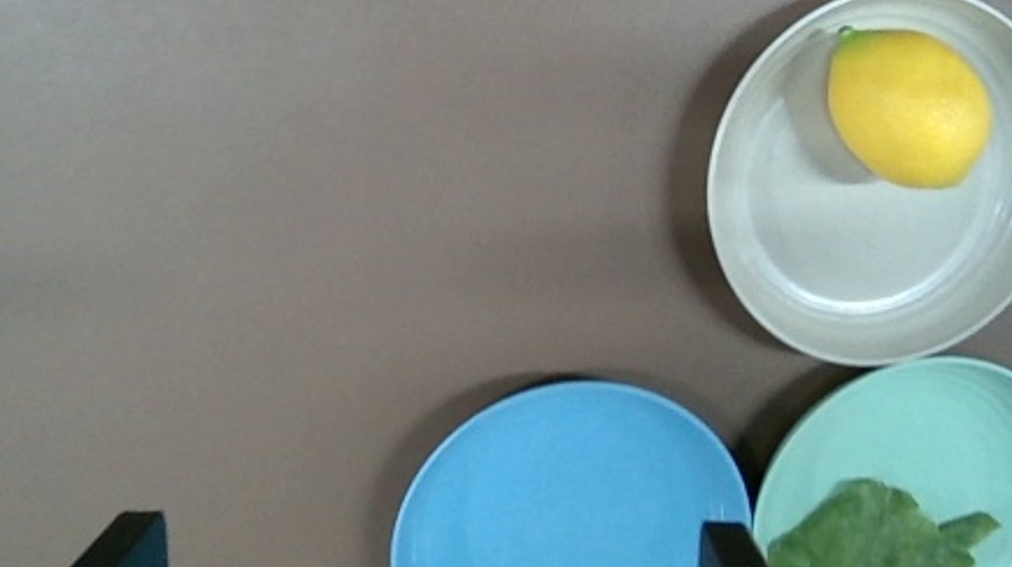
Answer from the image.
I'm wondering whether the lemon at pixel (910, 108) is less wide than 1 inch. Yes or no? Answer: No
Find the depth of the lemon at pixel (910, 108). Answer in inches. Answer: Roughly 16.3 inches
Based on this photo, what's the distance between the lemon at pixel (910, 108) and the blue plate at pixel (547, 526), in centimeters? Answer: Roughly 28.9 centimeters
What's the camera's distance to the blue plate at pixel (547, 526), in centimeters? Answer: Roughly 50.1 centimeters
